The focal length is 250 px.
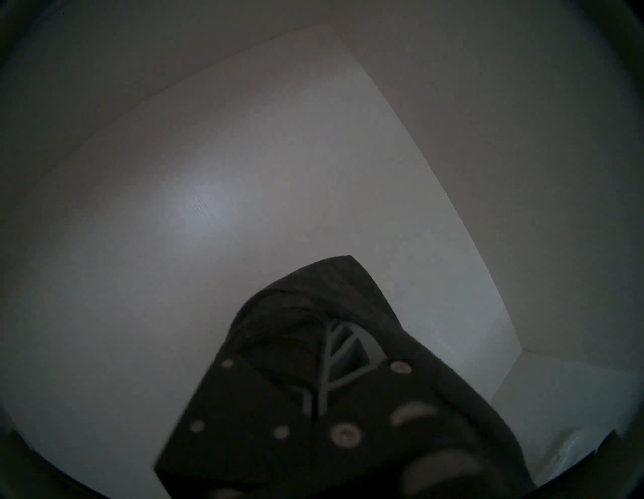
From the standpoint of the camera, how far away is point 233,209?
1.177ft

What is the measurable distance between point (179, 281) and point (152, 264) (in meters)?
0.044

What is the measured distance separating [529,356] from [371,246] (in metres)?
0.578

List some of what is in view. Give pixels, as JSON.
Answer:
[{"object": "clothing", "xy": [296, 313]}]

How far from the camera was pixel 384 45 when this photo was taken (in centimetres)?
38.0

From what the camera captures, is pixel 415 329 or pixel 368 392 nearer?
pixel 368 392

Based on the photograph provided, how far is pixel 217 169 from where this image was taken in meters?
0.353

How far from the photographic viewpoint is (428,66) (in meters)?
0.353

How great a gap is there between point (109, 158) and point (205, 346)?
30.6 cm

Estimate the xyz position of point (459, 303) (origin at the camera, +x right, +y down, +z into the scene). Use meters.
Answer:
(0.302, 0.123, 0.500)

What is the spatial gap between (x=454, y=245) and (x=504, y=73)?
329 mm

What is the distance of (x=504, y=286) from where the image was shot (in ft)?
1.714

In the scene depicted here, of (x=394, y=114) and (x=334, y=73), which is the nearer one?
(x=334, y=73)

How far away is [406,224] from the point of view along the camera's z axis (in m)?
0.459

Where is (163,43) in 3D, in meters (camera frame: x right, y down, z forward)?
(-0.198, -0.259, 0.251)

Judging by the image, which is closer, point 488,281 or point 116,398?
point 116,398

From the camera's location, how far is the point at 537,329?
50.3cm

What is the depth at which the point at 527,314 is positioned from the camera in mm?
510
